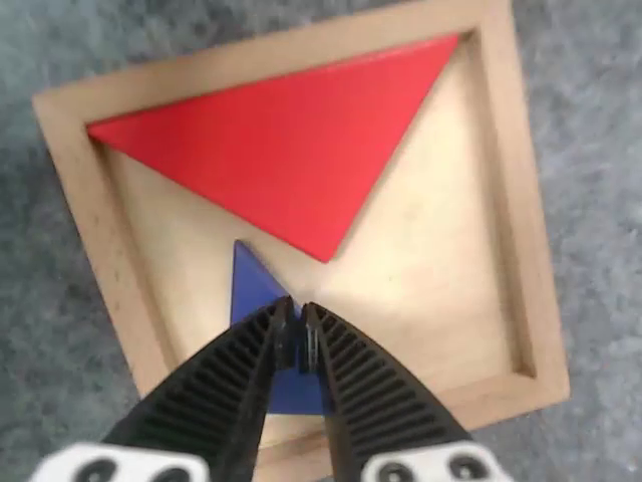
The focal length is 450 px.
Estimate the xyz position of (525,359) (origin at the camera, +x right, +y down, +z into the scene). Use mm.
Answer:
(66, 39, 146)

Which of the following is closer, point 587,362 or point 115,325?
point 115,325

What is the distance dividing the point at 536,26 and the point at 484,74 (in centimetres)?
2.3

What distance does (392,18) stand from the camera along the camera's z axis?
0.403ft

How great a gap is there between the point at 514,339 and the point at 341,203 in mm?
73

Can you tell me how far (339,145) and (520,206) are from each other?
0.06 m

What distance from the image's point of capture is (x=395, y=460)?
7.4cm

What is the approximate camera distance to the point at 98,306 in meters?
0.13

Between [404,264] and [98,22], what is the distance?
107 millimetres

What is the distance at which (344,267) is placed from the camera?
5.35 inches

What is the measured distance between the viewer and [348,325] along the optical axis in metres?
0.11

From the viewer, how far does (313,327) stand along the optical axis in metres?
0.11

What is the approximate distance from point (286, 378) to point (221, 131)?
0.235ft

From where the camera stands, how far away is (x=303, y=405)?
0.14 metres

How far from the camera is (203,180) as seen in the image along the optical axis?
12.0 cm

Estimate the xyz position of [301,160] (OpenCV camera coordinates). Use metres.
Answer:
(-0.004, -0.021, 0.123)

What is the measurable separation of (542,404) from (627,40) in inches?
4.51

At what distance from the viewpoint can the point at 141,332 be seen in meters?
0.12

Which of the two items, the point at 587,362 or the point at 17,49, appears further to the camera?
the point at 587,362

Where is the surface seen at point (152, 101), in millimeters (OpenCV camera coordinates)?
(-42, -34, 117)
